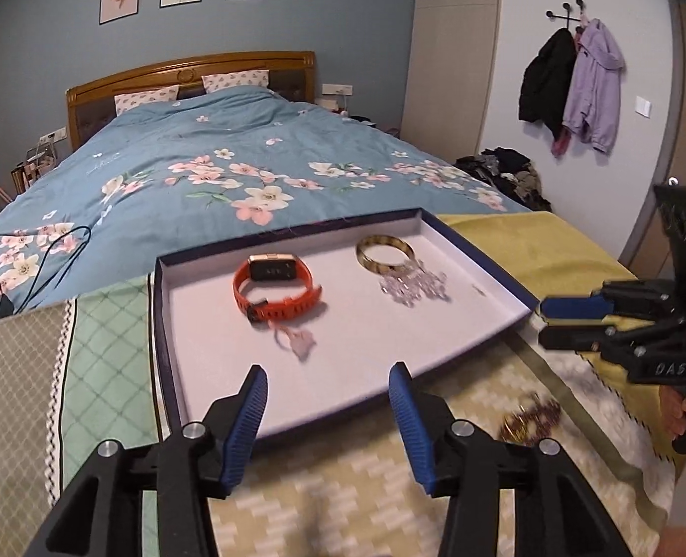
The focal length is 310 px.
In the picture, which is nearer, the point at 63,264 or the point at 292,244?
the point at 292,244

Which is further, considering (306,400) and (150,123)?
(150,123)

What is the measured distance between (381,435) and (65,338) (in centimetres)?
27.3

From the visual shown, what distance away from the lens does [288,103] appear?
1653mm

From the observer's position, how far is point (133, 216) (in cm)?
43.9

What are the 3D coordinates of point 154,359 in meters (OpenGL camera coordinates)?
(-0.139, -0.059, -0.190)

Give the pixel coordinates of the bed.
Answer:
(224, 170)

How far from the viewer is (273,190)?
0.589 meters

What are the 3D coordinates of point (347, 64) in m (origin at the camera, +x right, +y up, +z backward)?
(0.060, 1.693, -1.994)

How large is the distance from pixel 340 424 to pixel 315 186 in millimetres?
593

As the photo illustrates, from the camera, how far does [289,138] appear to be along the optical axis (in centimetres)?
107.4

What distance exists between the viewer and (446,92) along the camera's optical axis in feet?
6.282

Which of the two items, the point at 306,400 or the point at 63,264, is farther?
the point at 63,264

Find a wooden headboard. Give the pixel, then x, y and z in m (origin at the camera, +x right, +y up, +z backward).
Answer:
[185, 73], at (-1.014, 1.379, -1.497)

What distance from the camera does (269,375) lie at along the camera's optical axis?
0.638ft

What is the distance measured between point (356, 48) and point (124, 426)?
8.636ft

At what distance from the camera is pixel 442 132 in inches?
82.41

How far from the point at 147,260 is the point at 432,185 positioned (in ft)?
2.296

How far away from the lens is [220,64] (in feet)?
5.129
